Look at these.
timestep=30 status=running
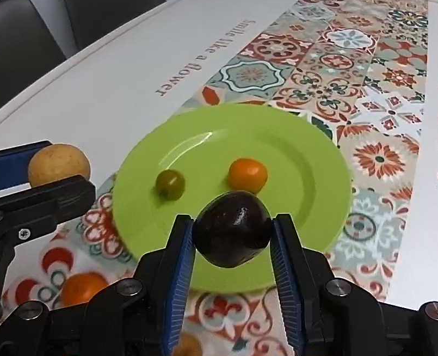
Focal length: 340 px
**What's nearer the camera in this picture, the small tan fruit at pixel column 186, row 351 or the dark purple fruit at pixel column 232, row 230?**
The dark purple fruit.

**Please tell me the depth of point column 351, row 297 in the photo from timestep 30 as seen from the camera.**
0.075 metres.

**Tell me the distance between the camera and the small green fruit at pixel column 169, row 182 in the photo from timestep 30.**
0.304 metres.

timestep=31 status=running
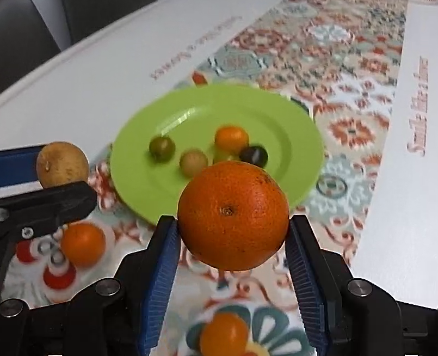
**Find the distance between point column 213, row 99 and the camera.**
0.406 metres.

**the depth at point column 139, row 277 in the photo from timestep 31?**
0.090 metres.

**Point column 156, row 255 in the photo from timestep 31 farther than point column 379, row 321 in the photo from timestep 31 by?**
0.032 metres.

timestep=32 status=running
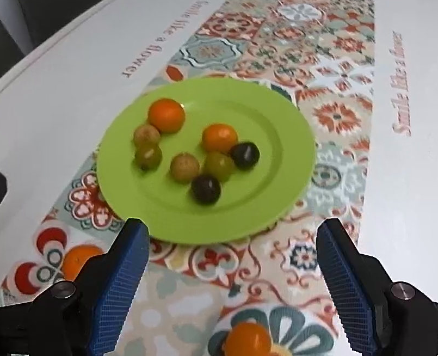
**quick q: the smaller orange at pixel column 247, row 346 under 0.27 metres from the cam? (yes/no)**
Yes.

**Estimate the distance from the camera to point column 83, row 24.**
0.592 metres.

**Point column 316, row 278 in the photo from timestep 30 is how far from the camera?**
0.086 metres.

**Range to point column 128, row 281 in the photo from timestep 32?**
0.103 metres.

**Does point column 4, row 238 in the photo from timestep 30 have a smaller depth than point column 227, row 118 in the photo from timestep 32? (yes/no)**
Yes.

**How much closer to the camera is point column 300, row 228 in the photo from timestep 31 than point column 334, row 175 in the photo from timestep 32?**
0.211 metres.

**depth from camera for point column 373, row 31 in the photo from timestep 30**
0.535 metres.

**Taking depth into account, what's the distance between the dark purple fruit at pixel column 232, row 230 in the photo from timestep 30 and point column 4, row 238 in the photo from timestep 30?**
0.077 metres.

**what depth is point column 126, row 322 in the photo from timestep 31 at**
0.077 metres.

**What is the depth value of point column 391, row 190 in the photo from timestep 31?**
0.309 metres.

